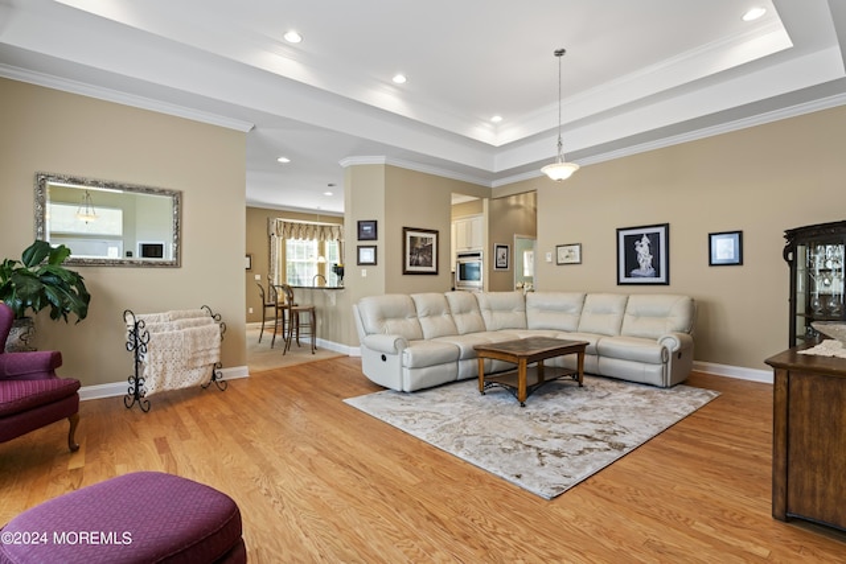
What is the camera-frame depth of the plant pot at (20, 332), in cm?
308.5
